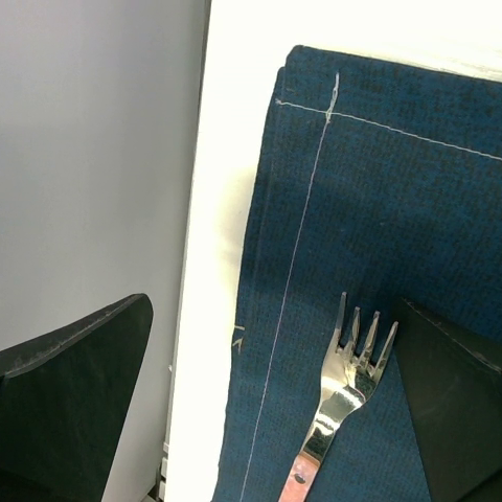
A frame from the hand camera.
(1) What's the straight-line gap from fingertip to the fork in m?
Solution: 0.051 meters
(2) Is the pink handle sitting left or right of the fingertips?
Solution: Right
